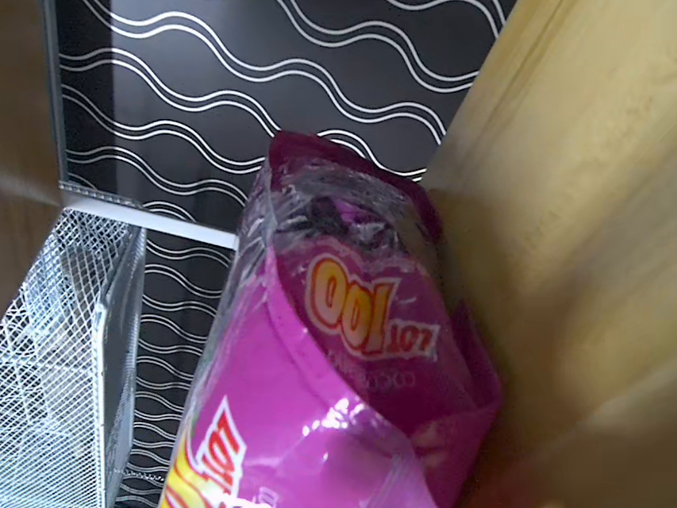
depth gap the spot at (5, 283) vs the spot at (552, 490) (millimeters) = 132
depth gap the spot at (3, 40) vs the purple snack packet @ (337, 404) (millimeters) = 86
sensor-to-spot at (263, 463) distance (millimeters) = 107
dist the spot at (594, 302) to the purple snack packet @ (337, 404) (millimeters) = 54
the spot at (570, 398) depth from viewpoint (millimeters) = 103
the spot at (594, 302) observed depth (millimeters) = 103
distance from camera to the spot at (427, 441) (millimeters) = 111
